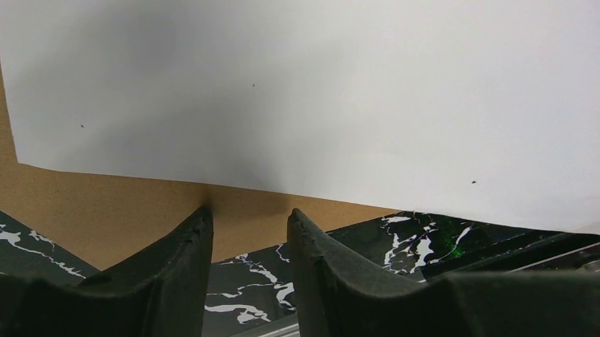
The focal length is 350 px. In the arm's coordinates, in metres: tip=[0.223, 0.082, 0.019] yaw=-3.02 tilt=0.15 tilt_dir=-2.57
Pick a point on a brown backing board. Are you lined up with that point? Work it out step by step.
Brown backing board: pixel (103, 214)
Going straight down, the gripper lands at: (246, 204)
Error right in the image ≈ -0.060 m
Error up in the image ≈ 0.003 m
Image right, in the arm's axes = (cos(yaw), sin(yaw)) = (cos(-3.02), sin(-3.02)) = (-0.993, -0.121)
Image up, in the arm's axes = (-sin(yaw), cos(yaw)) = (0.121, -0.993)
Move = error right × image right + error up × image up = -0.060 × (-0.993, -0.121) + 0.003 × (0.121, -0.993) = (0.060, 0.004) m
New position = tip + move = (0.223, 0.082) + (0.060, 0.004) = (0.283, 0.086) m
Distance to move = √(0.060² + 0.004²) = 0.060 m
Lined up (within 0.02 m)? 0.060 ≥ 0.02, so no
